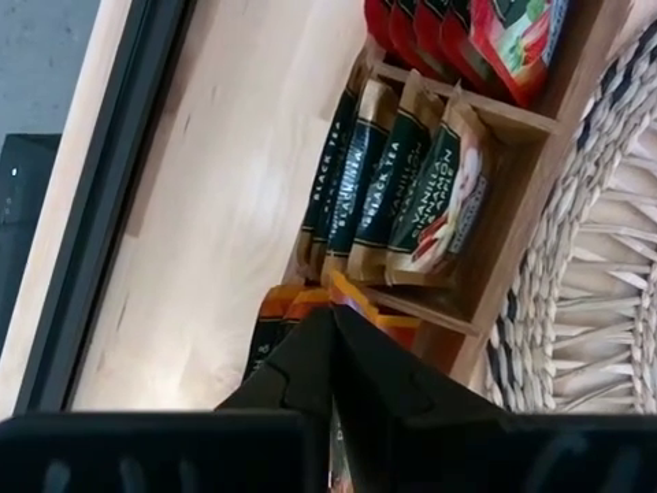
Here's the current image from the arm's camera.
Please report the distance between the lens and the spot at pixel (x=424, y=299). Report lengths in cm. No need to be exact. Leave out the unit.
17
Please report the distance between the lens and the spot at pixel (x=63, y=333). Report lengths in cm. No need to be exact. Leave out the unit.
21
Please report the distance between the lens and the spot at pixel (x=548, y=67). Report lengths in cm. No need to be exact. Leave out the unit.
16
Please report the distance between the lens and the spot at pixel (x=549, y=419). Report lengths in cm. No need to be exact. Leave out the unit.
4
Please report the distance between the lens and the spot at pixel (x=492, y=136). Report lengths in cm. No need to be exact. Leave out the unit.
18
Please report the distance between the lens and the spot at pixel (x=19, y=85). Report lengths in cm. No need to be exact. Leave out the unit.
101
